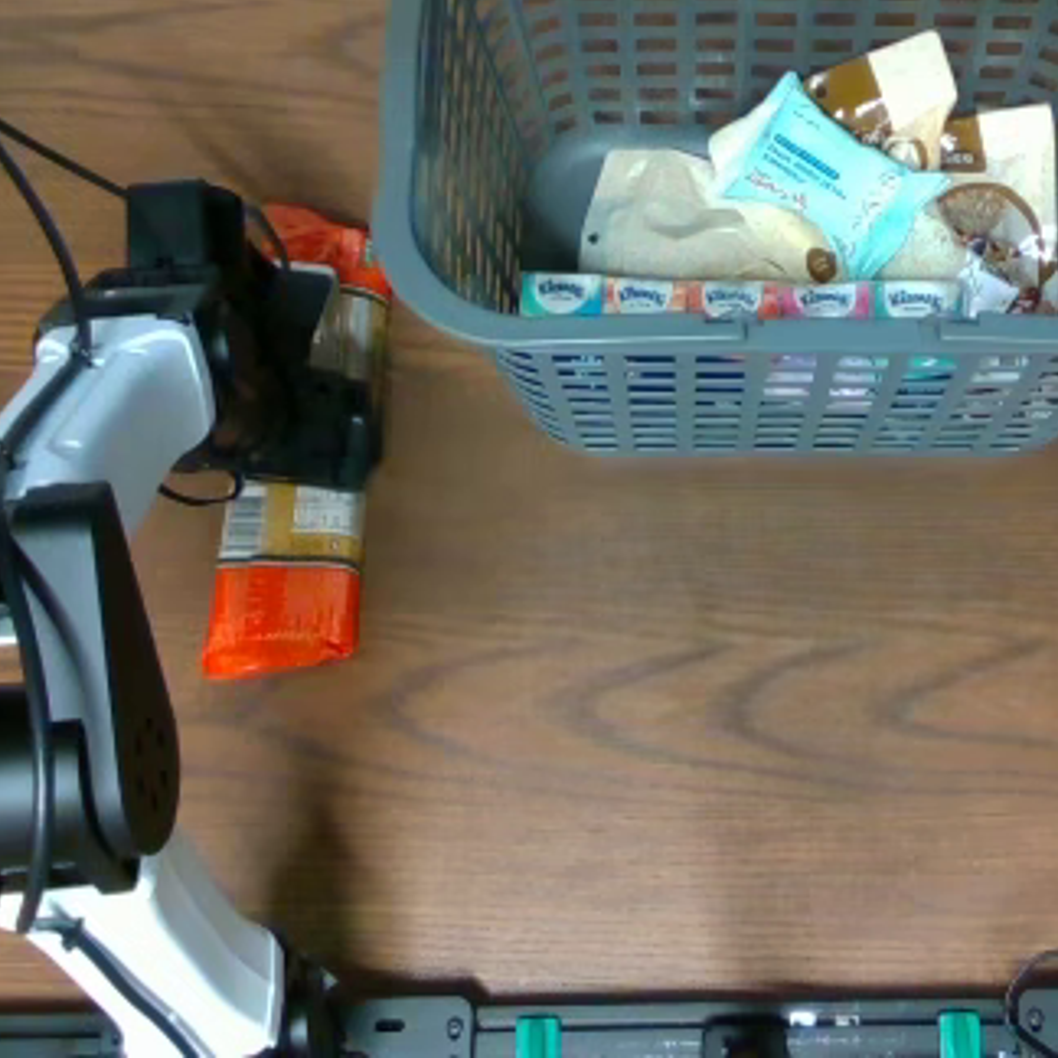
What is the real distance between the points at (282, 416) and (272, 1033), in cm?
31.9
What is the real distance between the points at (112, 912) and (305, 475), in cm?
35.0
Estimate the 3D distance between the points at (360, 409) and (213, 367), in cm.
19.5
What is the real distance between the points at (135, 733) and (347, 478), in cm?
37.9
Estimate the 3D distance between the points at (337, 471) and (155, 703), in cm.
35.7
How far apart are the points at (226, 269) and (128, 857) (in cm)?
36.1
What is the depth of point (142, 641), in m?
0.506
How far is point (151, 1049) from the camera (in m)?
0.632
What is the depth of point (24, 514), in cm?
47.5
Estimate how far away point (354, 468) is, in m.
0.860
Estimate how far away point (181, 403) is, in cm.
63.4
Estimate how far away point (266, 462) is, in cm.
84.2
